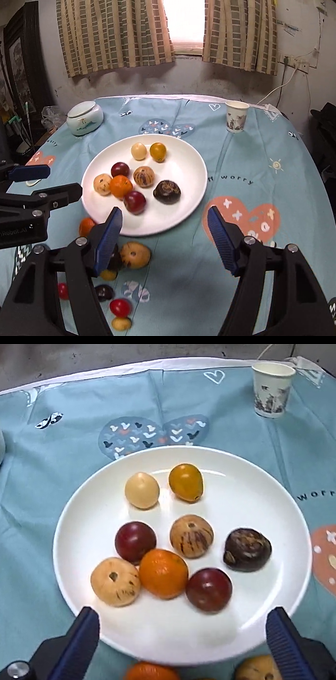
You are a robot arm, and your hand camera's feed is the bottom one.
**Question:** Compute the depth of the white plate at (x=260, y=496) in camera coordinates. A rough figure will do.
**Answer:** It's about 13in away.

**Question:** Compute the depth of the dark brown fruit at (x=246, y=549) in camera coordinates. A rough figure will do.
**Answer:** It's about 11in away.

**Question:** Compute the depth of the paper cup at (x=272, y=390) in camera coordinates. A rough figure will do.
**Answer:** It's about 16in away.

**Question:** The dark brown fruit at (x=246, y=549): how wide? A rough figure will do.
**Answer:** I'd estimate 2in.

